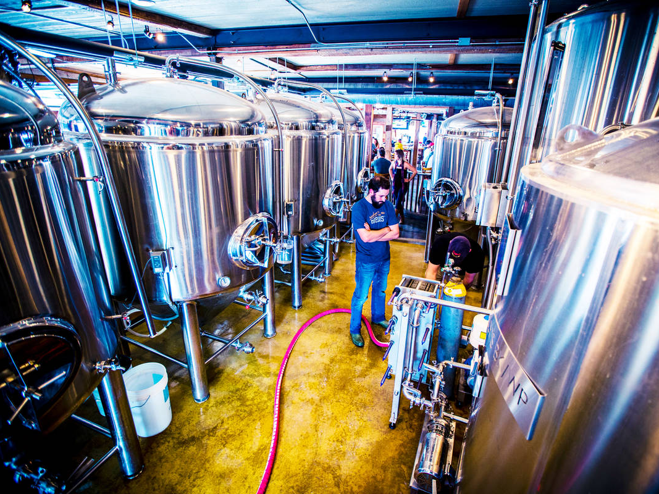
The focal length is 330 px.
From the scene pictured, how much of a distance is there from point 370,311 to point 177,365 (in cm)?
236

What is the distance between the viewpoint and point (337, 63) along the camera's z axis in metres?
7.70

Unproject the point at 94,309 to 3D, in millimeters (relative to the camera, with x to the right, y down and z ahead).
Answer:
(-1175, 310, 1706)

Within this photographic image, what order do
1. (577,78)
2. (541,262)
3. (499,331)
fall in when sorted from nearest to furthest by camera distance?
(541,262) → (499,331) → (577,78)

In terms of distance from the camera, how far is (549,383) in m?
0.95

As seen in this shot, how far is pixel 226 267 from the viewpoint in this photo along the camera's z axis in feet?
8.41

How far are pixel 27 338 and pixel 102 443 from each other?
6.60 ft

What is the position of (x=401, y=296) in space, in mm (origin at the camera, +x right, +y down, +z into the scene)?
(490, 334, 2234)

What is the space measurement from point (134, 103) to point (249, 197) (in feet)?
3.06

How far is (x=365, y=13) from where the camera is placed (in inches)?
158

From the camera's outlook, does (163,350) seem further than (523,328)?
Yes

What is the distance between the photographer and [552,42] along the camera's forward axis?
2.14m

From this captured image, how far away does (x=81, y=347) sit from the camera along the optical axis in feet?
5.20

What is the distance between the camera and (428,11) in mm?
3893

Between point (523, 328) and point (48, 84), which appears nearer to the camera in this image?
point (523, 328)

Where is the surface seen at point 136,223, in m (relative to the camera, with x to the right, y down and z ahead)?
(-1.27, -0.16, 2.24)

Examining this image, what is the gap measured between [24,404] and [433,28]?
16.4 ft

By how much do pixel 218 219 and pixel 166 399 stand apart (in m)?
1.60

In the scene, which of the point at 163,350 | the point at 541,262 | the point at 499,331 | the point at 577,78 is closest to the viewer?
the point at 541,262

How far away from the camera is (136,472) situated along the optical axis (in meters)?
2.46

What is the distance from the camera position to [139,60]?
2.96m

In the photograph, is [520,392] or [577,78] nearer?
[520,392]

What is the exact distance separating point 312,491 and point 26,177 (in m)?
2.46
